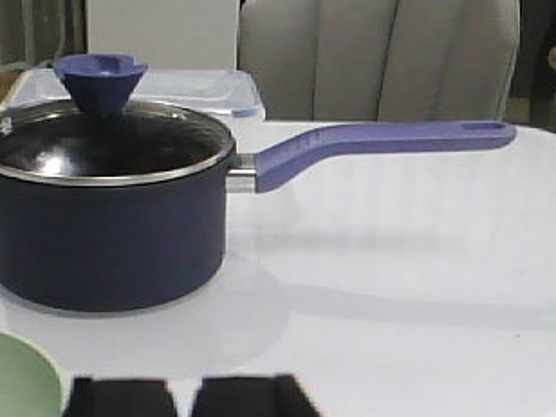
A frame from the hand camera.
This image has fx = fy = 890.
Of pixel (x=278, y=138) and pixel (x=356, y=40), the lower depth value goes to pixel (x=278, y=138).
In this image, the depth of pixel (x=199, y=120) is roughly 24 in.
The camera is separated from pixel (x=356, y=206) by 29 in.
Between pixel (x=159, y=130) and pixel (x=452, y=20), the nearer to the camera turns out to be pixel (x=159, y=130).
Looking through the camera, pixel (x=417, y=60) is about 64 in away.
Taking depth into account, pixel (x=417, y=60) and pixel (x=452, y=20) are 4 in apart.
